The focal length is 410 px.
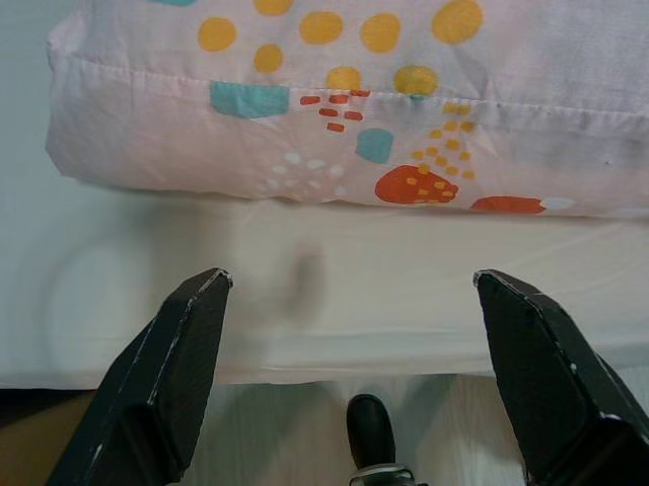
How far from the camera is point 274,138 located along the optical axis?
0.192 metres

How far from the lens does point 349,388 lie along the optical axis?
0.661 meters

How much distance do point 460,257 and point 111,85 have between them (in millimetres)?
216

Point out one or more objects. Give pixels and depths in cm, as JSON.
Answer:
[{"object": "pillow", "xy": [334, 111], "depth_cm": 17.8}]

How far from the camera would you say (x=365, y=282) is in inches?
10.47

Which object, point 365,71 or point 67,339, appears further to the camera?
point 67,339

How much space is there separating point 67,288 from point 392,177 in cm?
25.8

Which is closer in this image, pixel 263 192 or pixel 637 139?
pixel 637 139

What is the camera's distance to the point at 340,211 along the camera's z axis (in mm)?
269

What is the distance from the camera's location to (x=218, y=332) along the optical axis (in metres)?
0.101

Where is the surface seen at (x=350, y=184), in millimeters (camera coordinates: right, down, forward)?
(12, -27, 207)

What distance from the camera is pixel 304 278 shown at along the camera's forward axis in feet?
0.894

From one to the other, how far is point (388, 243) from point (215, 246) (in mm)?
118

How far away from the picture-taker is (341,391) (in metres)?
0.659

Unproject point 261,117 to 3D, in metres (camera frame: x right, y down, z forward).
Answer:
(-0.029, -0.055, 0.186)

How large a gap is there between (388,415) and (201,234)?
509mm

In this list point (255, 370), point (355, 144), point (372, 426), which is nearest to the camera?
point (355, 144)

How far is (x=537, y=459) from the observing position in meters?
0.076
